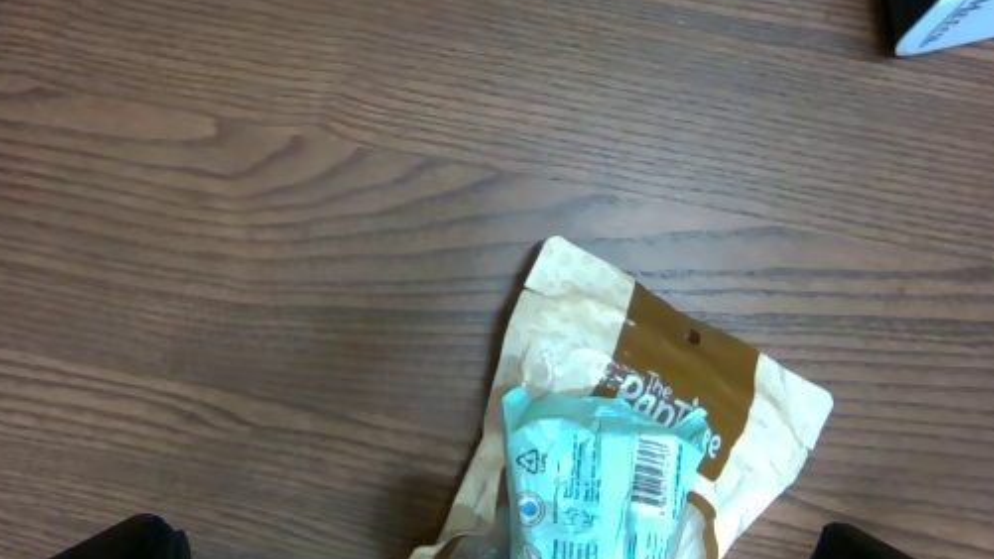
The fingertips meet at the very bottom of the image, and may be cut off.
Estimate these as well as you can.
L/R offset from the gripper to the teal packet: 4.3 centimetres to the right.
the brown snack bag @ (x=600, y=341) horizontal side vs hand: Right.
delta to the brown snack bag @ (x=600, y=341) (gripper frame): 4.6 centimetres to the right, 4.9 centimetres down, 16.2 centimetres forward.
